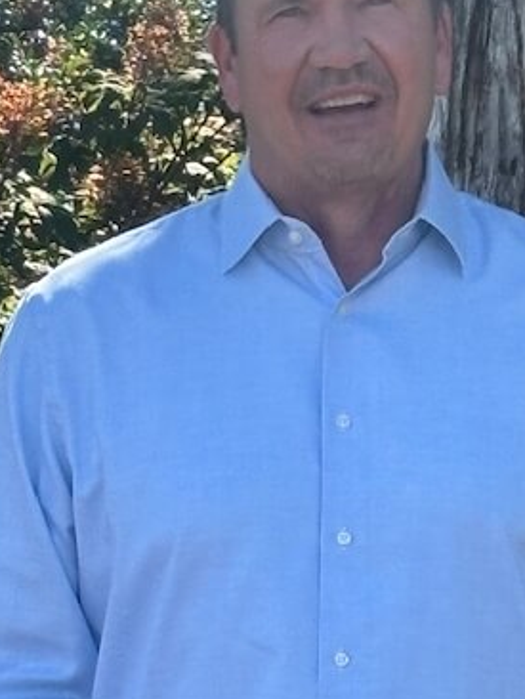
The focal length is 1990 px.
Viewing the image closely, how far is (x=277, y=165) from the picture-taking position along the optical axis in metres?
2.40

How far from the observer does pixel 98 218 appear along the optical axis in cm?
533

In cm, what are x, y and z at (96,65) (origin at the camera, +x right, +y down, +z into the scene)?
(-52, -88, 614)

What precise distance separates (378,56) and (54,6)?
6429 millimetres

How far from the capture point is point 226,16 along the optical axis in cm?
246

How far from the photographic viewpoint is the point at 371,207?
2414 millimetres

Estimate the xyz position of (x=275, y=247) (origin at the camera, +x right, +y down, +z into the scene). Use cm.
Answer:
(2, -12, 237)

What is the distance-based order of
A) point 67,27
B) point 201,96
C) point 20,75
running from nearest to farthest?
point 201,96, point 20,75, point 67,27

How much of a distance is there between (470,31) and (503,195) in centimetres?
25

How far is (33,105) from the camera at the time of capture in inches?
194

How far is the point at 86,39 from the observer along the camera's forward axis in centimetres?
656

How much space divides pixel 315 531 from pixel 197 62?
140 inches

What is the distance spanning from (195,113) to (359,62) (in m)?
3.18

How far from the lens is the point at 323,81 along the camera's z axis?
2327 millimetres

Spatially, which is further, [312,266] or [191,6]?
[191,6]

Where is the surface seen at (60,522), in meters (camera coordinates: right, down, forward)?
(-0.23, 0.20, 2.31)

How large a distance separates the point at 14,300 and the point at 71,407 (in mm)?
2735

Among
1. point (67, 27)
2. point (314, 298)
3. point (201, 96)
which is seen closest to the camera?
point (314, 298)

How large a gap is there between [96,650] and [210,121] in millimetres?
3400

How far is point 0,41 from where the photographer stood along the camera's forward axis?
8.05 metres

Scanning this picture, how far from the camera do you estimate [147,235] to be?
246cm

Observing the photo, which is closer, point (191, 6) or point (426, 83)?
point (426, 83)

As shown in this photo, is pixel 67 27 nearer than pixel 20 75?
No
